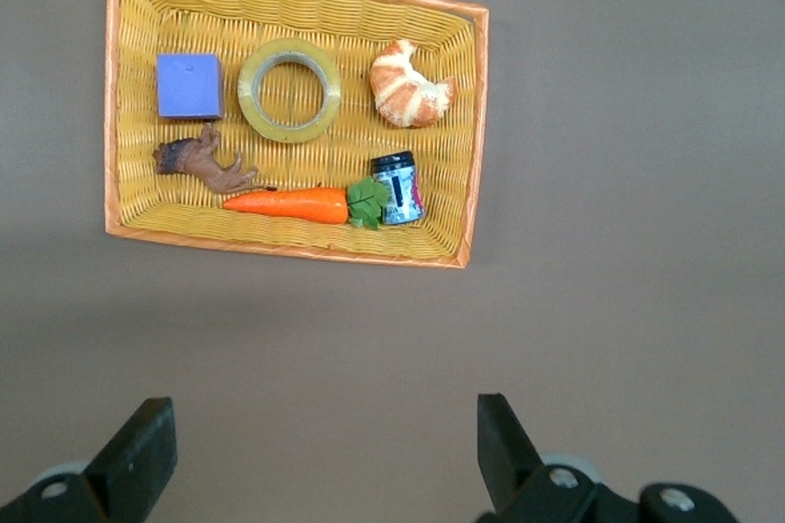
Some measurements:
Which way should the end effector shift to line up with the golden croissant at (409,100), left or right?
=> I'm going with right.
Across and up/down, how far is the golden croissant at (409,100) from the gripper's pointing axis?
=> The gripper should go 0.068 m right and 0.138 m up.
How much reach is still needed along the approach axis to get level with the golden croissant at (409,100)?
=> Approximately 0.419 m.
